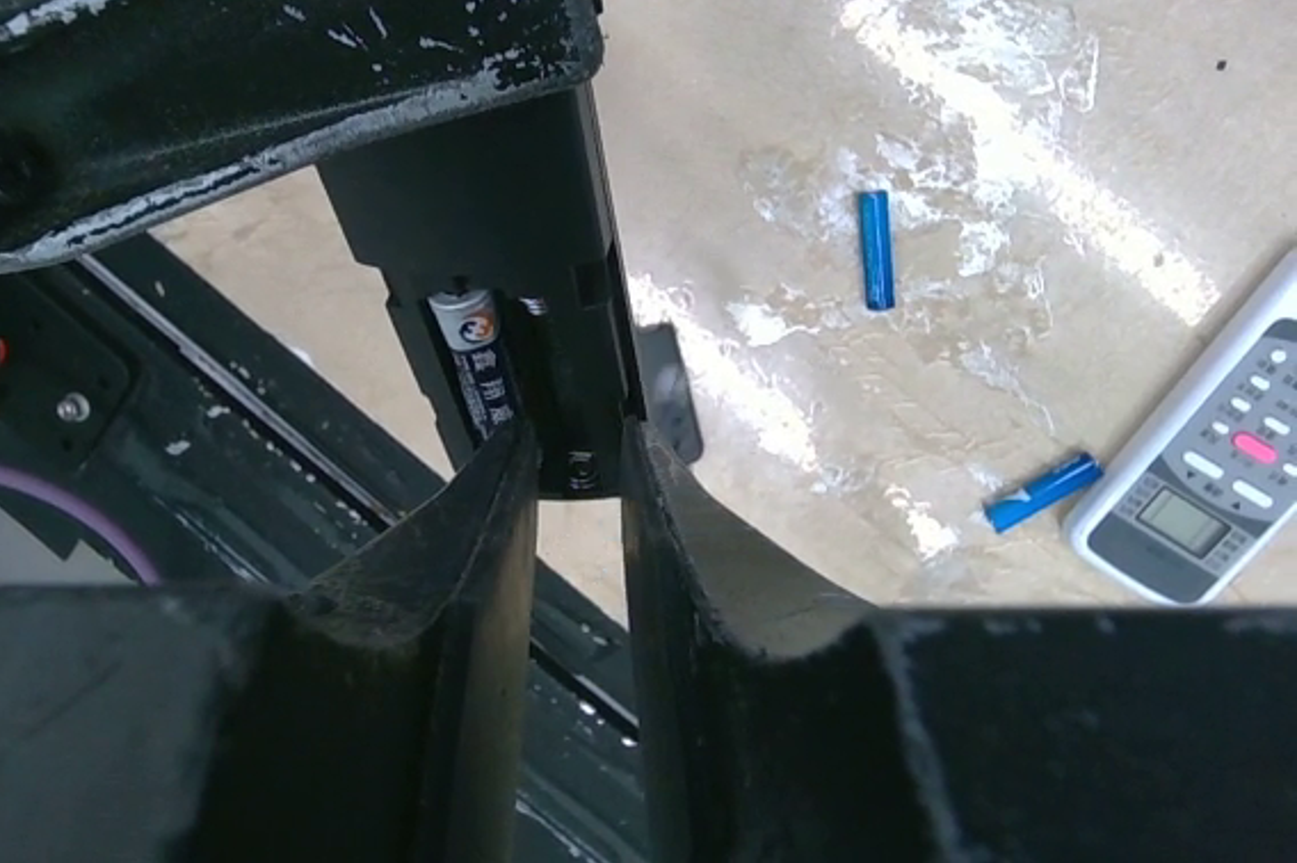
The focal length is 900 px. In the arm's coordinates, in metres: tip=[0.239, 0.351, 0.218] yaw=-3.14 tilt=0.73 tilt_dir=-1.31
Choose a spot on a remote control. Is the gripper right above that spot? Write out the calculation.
Remote control: pixel (1197, 489)
Going straight down, the gripper lands at: (576, 439)
Offset right in the picture ≈ 0.175 m
Offset up in the picture ≈ -0.063 m
Picture right, in the arm's axes = (cos(yaw), sin(yaw)) = (cos(-3.14), sin(-3.14)) = (-1.000, -0.002)
Picture up, in the arm's axes = (-sin(yaw), cos(yaw)) = (0.002, -1.000)
Move = offset right × picture right + offset up × picture up = 0.175 × (-1.000, -0.002) + (-0.063) × (0.002, -1.000) = (-0.175, 0.063) m
Target = tip + move = (0.239, 0.351) + (-0.175, 0.063) = (0.064, 0.414) m
Length of the move = √((-0.175)² + 0.063²) = 0.186 m
Lined up (within 0.02 m)? 0.186 ≥ 0.02, so no
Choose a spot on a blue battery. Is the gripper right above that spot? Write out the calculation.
Blue battery: pixel (1076, 476)
Going straight down, the gripper lands at: (576, 439)
Offset right in the picture ≈ 0.139 m
Offset up in the picture ≈ -0.064 m
Picture right, in the arm's axes = (cos(yaw), sin(yaw)) = (cos(-3.14), sin(-3.14)) = (-1.000, -0.002)
Picture up, in the arm's axes = (-sin(yaw), cos(yaw)) = (0.002, -1.000)
Move = offset right × picture right + offset up × picture up = 0.139 × (-1.000, -0.002) + (-0.064) × (0.002, -1.000) = (-0.139, 0.064) m
Target = tip + move = (0.239, 0.351) + (-0.139, 0.064) = (0.100, 0.415) m
Length of the move = √((-0.139)² + 0.064²) = 0.153 m
Lined up (within 0.02 m)? 0.153 ≥ 0.02, so no
